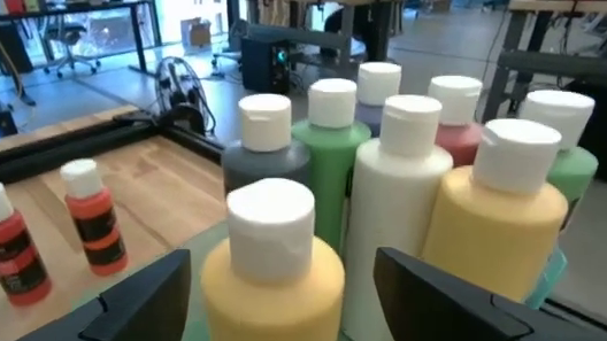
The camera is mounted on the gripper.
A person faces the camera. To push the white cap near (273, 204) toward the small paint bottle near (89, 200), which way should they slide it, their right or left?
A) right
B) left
A) right
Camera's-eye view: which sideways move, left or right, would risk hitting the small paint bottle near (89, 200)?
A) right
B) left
B) left
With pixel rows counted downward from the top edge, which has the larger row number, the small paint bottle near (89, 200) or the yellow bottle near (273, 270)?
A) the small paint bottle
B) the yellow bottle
B) the yellow bottle
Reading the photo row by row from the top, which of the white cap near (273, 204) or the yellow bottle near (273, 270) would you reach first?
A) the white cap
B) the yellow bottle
A) the white cap
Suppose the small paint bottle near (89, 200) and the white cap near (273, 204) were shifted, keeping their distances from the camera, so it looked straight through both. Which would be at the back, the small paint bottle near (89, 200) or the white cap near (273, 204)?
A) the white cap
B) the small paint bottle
B) the small paint bottle
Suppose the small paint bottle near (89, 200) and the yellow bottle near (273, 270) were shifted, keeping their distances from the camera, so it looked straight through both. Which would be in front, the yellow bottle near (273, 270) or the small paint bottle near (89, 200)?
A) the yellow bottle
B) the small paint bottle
A) the yellow bottle
